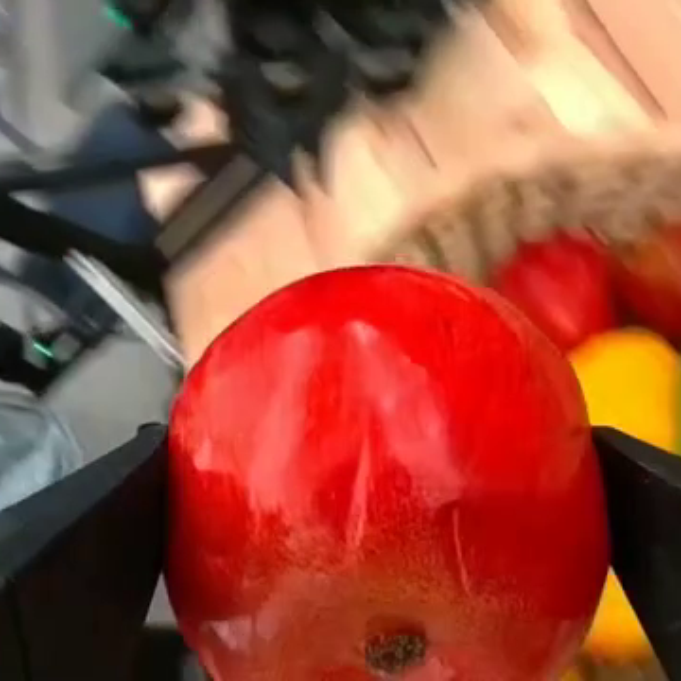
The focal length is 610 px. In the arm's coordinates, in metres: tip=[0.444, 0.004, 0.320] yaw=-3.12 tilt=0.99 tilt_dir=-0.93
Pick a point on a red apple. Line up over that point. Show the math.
Red apple: pixel (381, 464)
Going straight down, the gripper lands at: (389, 447)
Gap right in the image: about 0.017 m
Gap up in the image: about -0.008 m
Image right, in the arm's axes = (cos(yaw), sin(yaw)) = (cos(-3.12), sin(-3.12)) = (-1.000, -0.022)
Image up, in the arm's axes = (-sin(yaw), cos(yaw)) = (0.022, -1.000)
Move = gap right * image right + gap up * image up = 0.017 * (-1.000, -0.022) + (-0.008) * (0.022, -1.000) = (-0.017, 0.008) m
Target = tip + move = (0.444, 0.004) + (-0.017, 0.008) = (0.427, 0.012) m
Length of the move = sqrt((-0.017)^2 + 0.008^2) = 0.019 m
Lined up to begin with (within 0.02 m)? 0.019 < 0.02, so yes
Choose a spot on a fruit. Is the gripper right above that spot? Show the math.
Fruit: pixel (203, 511)
Going straight down, the gripper lands at: (389, 447)
Gap right in the image: about -0.008 m
Gap up in the image: about -0.013 m
Image right, in the arm's axes = (cos(yaw), sin(yaw)) = (cos(-3.12), sin(-3.12)) = (-1.000, -0.022)
Image up, in the arm's axes = (-sin(yaw), cos(yaw)) = (0.022, -1.000)
Move = gap right * image right + gap up * image up = -0.008 * (-1.000, -0.022) + (-0.013) * (0.022, -1.000) = (0.008, 0.013) m
Target = tip + move = (0.444, 0.004) + (0.008, 0.013) = (0.452, 0.017) m
Length of the move = sqrt(0.008^2 + 0.013^2) = 0.015 m
Lined up (within 0.02 m)? 0.015 < 0.02, so yes
